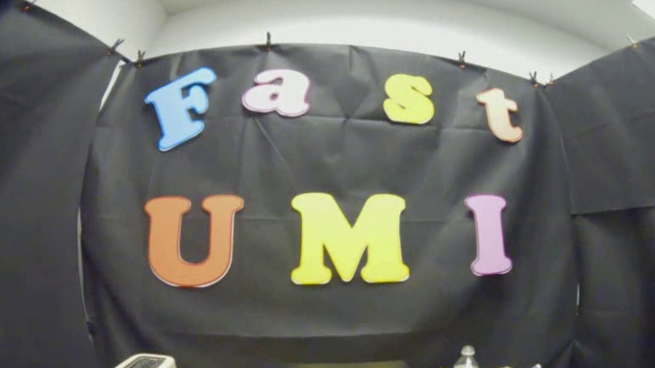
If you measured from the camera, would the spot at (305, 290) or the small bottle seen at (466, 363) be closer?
The small bottle seen at (466, 363).
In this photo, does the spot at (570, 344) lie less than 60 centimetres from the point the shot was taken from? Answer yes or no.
No.
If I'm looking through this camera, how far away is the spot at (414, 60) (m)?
1.298 metres.
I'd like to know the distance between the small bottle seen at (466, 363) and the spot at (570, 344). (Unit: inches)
28.6 inches.
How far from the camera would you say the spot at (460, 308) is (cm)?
82.6 centimetres.
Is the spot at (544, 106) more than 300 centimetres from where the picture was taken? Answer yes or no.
No.
